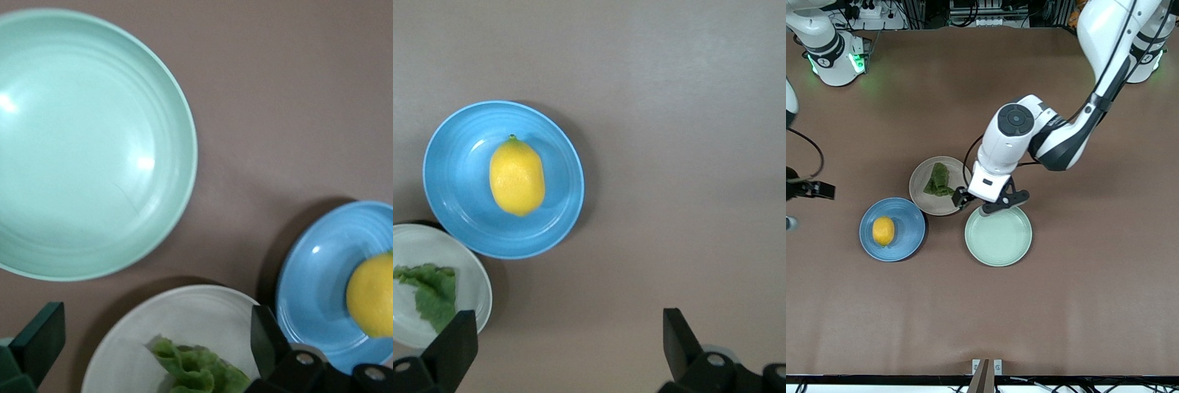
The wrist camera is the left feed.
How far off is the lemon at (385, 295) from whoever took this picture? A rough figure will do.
0.32 metres
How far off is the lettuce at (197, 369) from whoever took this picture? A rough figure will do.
0.29 metres
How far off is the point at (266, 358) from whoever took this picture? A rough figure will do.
0.12 metres
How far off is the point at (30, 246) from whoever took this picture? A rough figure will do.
0.24 metres
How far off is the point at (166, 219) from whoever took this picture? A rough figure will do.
0.27 metres
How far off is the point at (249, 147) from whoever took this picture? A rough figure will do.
0.31 metres
